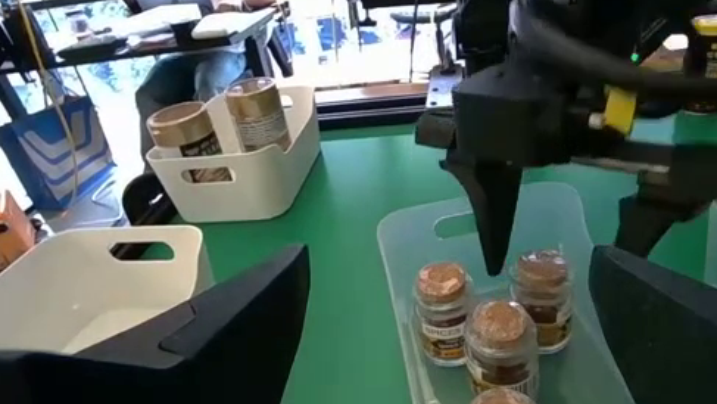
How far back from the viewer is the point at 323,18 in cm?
320.1

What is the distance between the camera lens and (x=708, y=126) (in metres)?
0.515

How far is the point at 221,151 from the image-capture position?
0.502 m

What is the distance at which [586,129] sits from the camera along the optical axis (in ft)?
0.623

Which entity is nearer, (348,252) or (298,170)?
(348,252)

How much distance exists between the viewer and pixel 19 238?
7.116ft

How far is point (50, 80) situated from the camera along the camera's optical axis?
2544mm

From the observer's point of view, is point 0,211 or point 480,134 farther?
point 0,211

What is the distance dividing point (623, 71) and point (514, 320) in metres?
0.140

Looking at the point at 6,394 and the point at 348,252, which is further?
the point at 348,252

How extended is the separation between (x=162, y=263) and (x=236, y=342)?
334mm

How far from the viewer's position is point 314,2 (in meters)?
3.152

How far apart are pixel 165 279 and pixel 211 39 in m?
1.707

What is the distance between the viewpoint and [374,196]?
514 mm

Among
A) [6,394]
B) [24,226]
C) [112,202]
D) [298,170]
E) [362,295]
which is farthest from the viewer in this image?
[112,202]

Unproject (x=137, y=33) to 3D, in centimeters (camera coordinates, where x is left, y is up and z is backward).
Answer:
(91.3, 70.2, -201.2)

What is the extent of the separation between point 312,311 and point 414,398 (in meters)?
0.114

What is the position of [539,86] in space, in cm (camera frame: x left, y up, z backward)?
(-7.5, 4.8, -19.1)

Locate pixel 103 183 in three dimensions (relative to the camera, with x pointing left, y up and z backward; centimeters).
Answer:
(142.5, 10.6, -277.2)

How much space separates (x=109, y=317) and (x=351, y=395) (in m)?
0.224

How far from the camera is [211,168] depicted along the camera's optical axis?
1.562ft

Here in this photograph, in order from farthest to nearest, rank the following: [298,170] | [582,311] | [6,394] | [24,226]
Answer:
[24,226] → [298,170] → [582,311] → [6,394]

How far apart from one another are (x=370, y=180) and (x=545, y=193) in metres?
0.256
